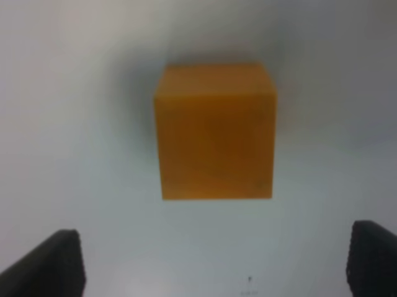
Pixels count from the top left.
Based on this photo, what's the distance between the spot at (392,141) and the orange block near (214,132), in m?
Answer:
0.084
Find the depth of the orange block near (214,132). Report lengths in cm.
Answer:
12.0
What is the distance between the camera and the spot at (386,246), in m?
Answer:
0.097
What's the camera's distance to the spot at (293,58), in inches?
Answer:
5.8
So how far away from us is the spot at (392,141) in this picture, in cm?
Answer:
15.7
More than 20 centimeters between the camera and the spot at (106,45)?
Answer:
No
